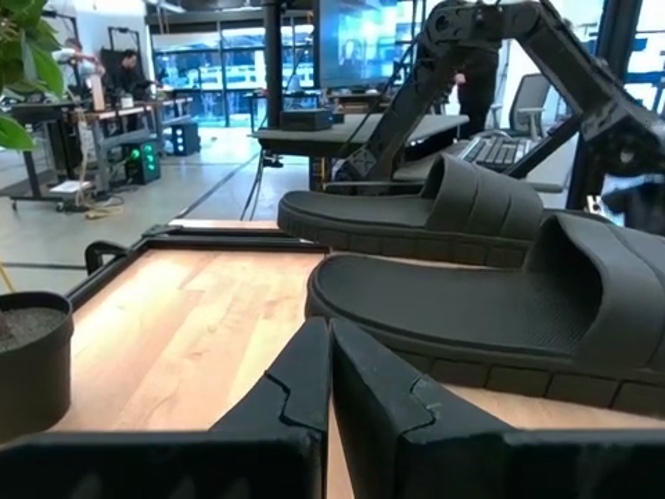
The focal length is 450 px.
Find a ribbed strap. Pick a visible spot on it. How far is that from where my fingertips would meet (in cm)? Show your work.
Where the fingertips would meet: at (325, 332), depth ≈ 11.0 cm
Ribbed strap: at (488, 203), depth ≈ 33.1 cm
Ahead = object depth - fingertip depth = 33.1 - 11.0 = 22.1 cm
Right of the fingertips ≈ 14.1 cm
Down from the fingertips ≈ -5.7 cm
Straight-line distance = √(ahead² + right² + down²) = √(22.1² + 14.1² + (-5.7)²) = 26.8 cm
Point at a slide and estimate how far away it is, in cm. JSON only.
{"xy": [607, 282], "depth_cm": 18.5}
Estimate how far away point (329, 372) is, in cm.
7.9
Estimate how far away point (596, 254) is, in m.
0.20
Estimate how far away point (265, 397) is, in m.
0.07
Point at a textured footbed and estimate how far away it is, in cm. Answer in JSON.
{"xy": [484, 325], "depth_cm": 21.5}
